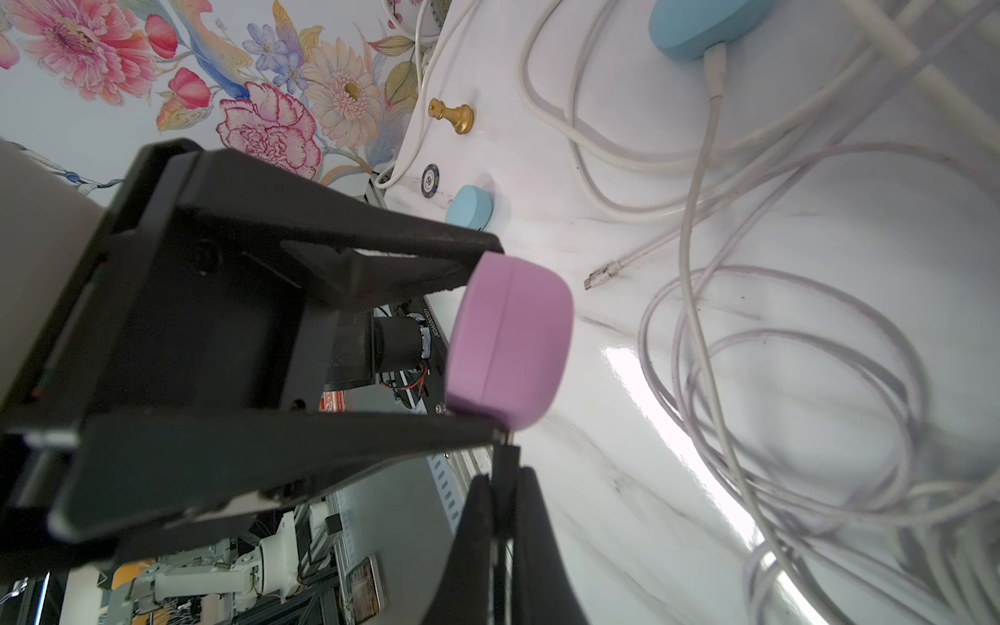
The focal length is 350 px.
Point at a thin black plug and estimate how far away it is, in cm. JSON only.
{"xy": [505, 460], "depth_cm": 8.5}
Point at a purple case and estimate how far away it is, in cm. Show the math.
Position in the image: (511, 341)
Edge pixels: (454, 325), (566, 361)
Size in pixels = sqrt((566 - 454)^2 + (361 - 325)^2) = 118 px
Actual size ≈ 2.7 cm
Depth = focal length * actual size / size in pixels = 350 * 2.7 / 118 = 8.0 cm
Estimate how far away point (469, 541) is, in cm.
7.0
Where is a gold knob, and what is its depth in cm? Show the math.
Position in the image: (452, 116)
Edge pixels: (428, 112), (474, 121)
Size in pixels = sqrt((474 - 428)^2 + (121 - 112)^2) = 47 px
Actual size ≈ 4.9 cm
Depth = focal length * actual size / size in pixels = 350 * 4.9 / 47 = 36.5 cm
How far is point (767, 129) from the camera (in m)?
0.177
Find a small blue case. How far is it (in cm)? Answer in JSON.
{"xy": [469, 206], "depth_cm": 34.6}
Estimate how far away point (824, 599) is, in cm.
16.1
